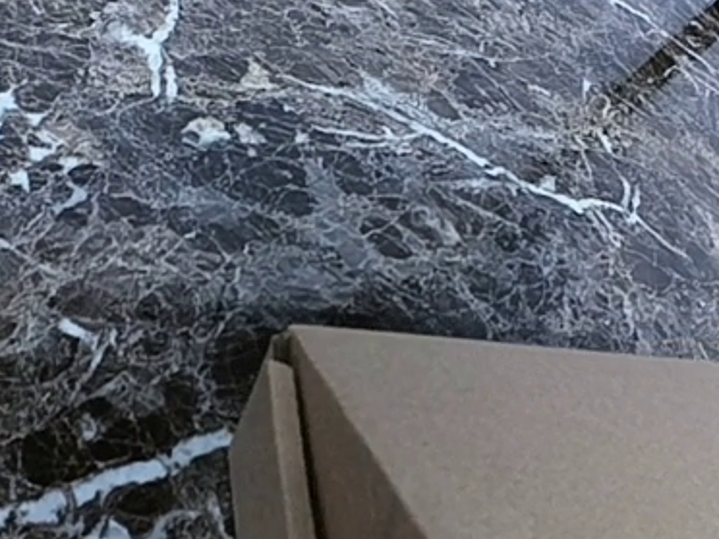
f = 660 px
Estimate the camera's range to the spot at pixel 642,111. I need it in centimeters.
Approx. 38.6 centimeters.
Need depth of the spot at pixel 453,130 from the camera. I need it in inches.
Approx. 10.8 inches.
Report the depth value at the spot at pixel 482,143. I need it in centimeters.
Approx. 27.9 centimeters.
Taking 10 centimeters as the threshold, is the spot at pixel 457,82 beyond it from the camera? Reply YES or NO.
YES.
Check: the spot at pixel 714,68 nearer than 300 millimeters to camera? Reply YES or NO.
NO.
